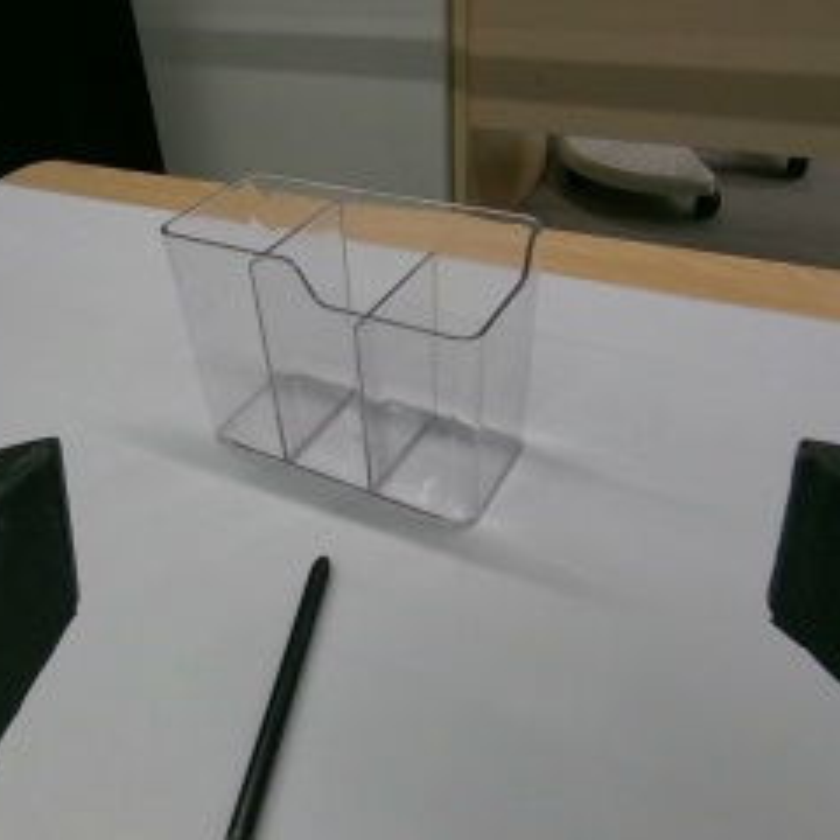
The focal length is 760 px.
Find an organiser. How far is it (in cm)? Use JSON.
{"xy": [355, 271], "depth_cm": 30.9}
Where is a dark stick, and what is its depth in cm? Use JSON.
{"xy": [274, 726], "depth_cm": 22.6}
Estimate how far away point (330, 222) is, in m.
0.292
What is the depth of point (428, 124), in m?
1.494
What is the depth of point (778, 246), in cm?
159.8
